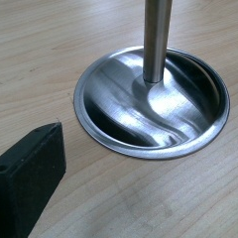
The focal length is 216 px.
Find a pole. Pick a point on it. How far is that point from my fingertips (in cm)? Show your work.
Where the fingertips would meet: pixel (154, 133), depth ≈ 11.4 cm
Pole: pixel (156, 41), depth ≈ 16.0 cm
Ahead = object depth − fingertip depth = 16.0 − 11.4 = 4.6 cm
Right of the fingertips ≈ 0.5 cm
Down from the fingertips ≈ -6.6 cm
Distance = √(ahead² + right² + down²) = √(4.6² + 0.5² + (-6.6)²) = 8.1 cm
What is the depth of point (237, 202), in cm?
14.8
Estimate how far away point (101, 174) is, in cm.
16.0
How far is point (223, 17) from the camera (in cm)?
30.2
